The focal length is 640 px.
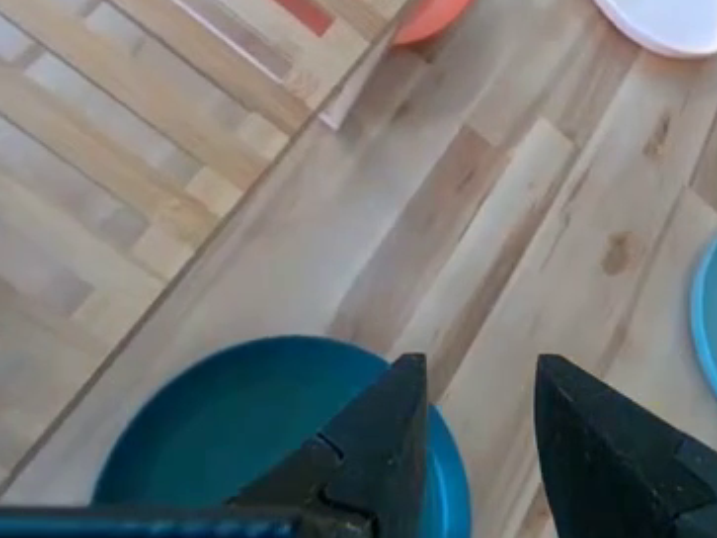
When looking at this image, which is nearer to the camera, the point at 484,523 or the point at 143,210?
the point at 143,210

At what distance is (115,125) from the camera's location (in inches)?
8.73

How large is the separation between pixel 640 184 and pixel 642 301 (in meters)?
0.10

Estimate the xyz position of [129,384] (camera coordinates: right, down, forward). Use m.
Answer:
(-0.123, 0.063, 0.362)

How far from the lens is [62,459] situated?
34.5cm

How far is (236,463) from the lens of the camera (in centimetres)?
35.7

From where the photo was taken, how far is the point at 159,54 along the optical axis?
23.1cm

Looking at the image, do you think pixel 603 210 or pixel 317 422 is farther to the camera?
pixel 603 210

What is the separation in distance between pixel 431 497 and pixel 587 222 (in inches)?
9.25

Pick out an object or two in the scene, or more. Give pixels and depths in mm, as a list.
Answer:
- dark teal plate (249, 446): 361 mm

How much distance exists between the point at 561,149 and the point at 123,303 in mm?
370

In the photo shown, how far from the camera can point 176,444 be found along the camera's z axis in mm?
347

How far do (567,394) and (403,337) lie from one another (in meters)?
0.33

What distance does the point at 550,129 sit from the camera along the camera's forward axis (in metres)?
0.48

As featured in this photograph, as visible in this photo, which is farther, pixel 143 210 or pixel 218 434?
pixel 218 434

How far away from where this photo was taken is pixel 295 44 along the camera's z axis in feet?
0.81

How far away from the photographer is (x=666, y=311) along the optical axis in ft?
1.54

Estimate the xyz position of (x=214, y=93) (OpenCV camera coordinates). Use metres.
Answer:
(-0.050, -0.062, 0.233)
